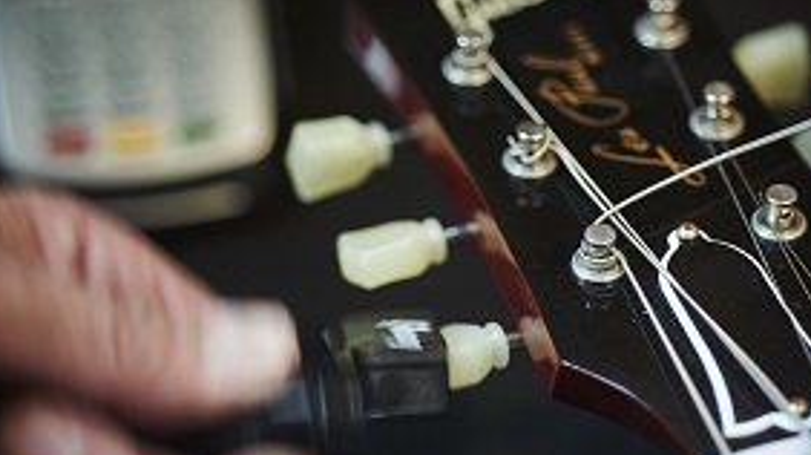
Operator: So how far away from us is the tuning peg at (x=392, y=251) in this picture, in centimeters?
Robot: 65.1 centimeters
Operator: So how far away from us is the gold lettering on headstock at (x=596, y=105) in this picture, in centimeters?
Robot: 66.5 centimeters
Operator: So how far away from us is the surface at (x=461, y=272) in this picture, in centimeters?
Robot: 69.8 centimeters
Operator: So how far away from us is the surface at (x=79, y=447) in this picture, in centimeters?
Robot: 55.0 centimeters
Operator: So how far away from us is the surface at (x=383, y=27) in this picture, in centimeters?
Robot: 69.0 centimeters
Operator: So how far away from us is the surface at (x=349, y=381) in this picture, in centimeters?
Robot: 58.6 centimeters
